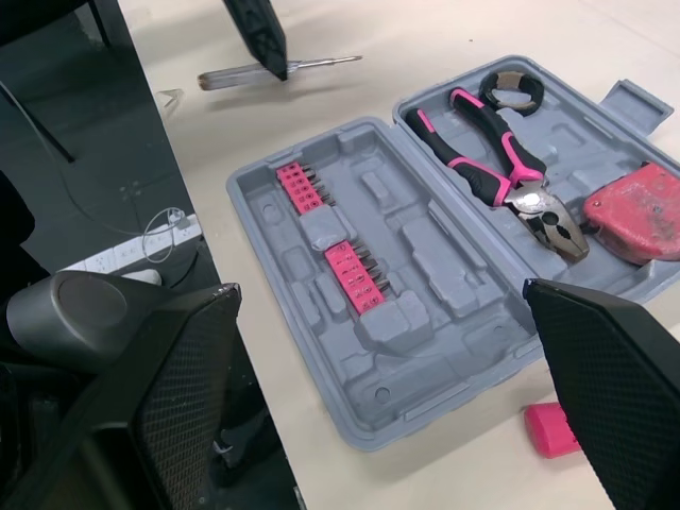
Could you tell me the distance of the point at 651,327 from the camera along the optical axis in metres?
0.066

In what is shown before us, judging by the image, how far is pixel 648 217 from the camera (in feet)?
0.740

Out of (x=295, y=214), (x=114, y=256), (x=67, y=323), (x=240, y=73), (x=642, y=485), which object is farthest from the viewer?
(x=114, y=256)

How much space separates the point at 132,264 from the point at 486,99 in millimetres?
1139

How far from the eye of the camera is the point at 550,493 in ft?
0.590

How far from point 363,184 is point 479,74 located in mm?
130

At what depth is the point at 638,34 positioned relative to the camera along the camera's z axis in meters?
0.347

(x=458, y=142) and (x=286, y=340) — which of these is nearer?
(x=286, y=340)

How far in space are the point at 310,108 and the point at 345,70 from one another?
55 mm

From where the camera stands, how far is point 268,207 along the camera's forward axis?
0.916 ft

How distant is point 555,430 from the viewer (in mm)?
182

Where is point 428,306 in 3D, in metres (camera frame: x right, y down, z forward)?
(0.047, 0.028, 0.224)

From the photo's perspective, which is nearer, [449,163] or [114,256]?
[449,163]

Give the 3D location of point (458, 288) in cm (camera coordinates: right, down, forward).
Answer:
(6.3, 1.8, 22.2)

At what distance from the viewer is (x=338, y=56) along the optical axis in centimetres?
37.7

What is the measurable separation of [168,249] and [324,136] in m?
1.028

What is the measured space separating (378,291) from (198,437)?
16.0 cm

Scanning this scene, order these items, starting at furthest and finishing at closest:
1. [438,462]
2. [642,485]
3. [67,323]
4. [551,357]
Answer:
[67,323]
[438,462]
[551,357]
[642,485]

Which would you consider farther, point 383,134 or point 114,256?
point 114,256

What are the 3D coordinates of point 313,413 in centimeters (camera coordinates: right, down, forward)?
(-1.4, 8.1, 21.1)

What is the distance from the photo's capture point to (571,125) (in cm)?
28.3

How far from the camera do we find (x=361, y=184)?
0.280 m

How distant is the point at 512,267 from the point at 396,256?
0.208ft
